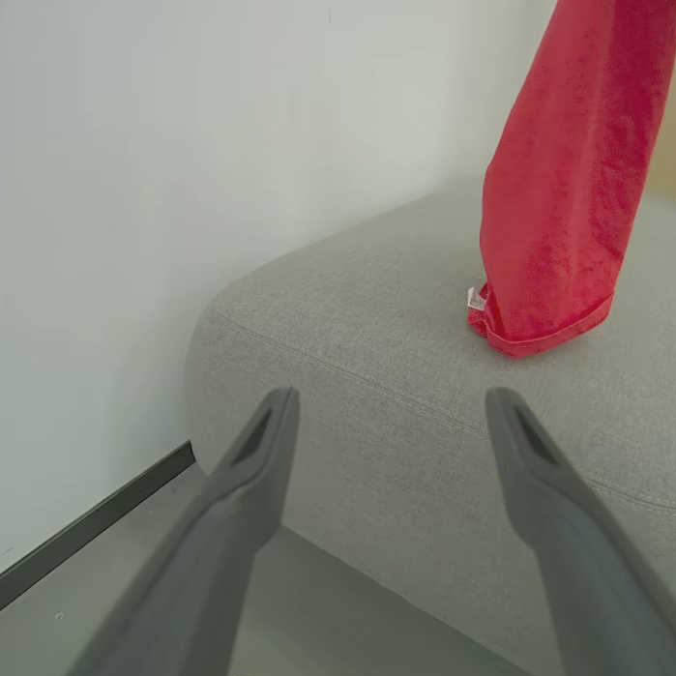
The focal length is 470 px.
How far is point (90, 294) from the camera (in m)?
0.475
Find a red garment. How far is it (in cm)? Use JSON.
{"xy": [568, 193], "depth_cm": 33.5}
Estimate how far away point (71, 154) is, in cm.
40.8
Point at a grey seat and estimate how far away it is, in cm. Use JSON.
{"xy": [382, 318], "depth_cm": 44.4}
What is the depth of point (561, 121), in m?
0.320
